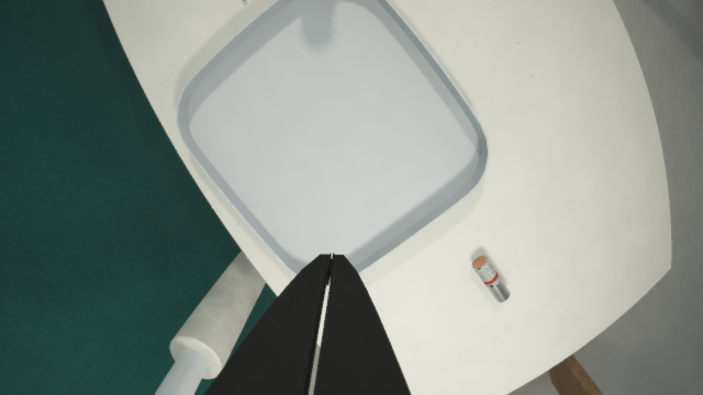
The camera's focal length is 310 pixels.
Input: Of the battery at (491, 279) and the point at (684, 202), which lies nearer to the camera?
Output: the battery at (491, 279)
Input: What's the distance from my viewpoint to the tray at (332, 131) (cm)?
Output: about 31.7 centimeters
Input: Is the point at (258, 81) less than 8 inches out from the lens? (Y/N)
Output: N
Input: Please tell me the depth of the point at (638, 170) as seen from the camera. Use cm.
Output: about 32.4 centimeters
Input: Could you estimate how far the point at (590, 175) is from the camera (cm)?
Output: about 32.8 centimeters
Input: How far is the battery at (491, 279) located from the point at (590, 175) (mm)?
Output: about 197 millimeters
